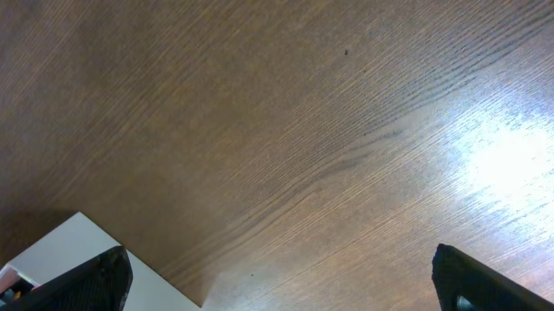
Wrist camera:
Question: I want to know how far the spot at x=311, y=106 is from the camera. Use inches.
Answer: approximately 11.2 in

Question: Depth reading at the spot at x=436, y=151 (inches)?
Answer: approximately 11.4 in

Question: Out of the spot at x=491, y=193 and the spot at x=141, y=249, which is closer in?
Answer: the spot at x=491, y=193

Question: Out of the spot at x=439, y=236 and the spot at x=409, y=19, which one is the farther away?
Answer: the spot at x=439, y=236

